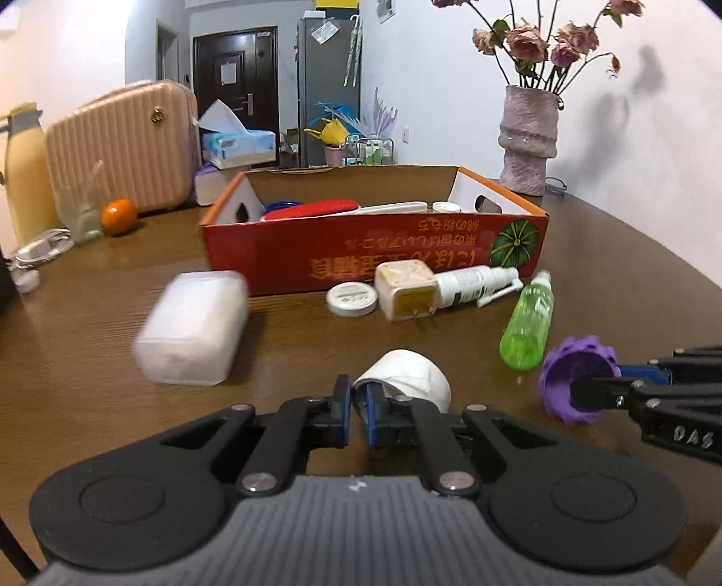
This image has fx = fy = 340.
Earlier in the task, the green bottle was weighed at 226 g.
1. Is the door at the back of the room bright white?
No, the door at the back is dark brown.
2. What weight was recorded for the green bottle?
226 g
3. Depth estimate for pixel (x=259, y=52), please. Answer in a sentence.
Its depth is about 3.417 m.
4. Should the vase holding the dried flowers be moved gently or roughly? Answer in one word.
Gently
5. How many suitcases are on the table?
Just one
